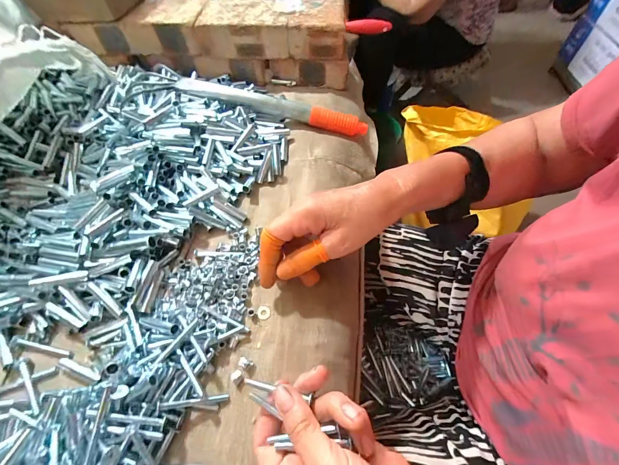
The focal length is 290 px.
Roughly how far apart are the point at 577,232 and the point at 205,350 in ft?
1.079

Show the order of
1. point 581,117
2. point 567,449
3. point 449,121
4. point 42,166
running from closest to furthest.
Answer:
point 567,449 → point 581,117 → point 42,166 → point 449,121

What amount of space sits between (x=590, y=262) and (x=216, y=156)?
1.293 ft

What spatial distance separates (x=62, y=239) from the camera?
31.0 cm

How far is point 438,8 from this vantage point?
91.6 centimetres

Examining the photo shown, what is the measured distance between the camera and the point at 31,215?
342mm

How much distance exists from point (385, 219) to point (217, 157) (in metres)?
0.246

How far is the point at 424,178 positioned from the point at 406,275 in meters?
0.204

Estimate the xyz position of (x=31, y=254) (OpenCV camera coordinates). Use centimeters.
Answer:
(-28.8, 2.2, 30.3)

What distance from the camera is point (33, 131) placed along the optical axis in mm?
413

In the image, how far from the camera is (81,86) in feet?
1.524

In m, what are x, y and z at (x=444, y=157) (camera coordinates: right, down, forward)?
(0.137, -0.076, 0.298)

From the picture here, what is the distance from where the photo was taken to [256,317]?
0.292m

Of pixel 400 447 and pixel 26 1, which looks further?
pixel 26 1

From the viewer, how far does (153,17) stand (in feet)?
1.592

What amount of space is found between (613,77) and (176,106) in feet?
1.466

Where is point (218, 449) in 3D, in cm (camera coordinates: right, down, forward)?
(-7.3, 17.3, 23.4)

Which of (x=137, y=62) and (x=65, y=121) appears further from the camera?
(x=137, y=62)

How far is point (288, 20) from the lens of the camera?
0.456 metres

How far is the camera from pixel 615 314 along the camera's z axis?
0.196 m

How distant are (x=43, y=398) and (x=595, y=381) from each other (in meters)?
0.440

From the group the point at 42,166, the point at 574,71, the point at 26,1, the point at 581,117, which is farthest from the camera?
the point at 574,71
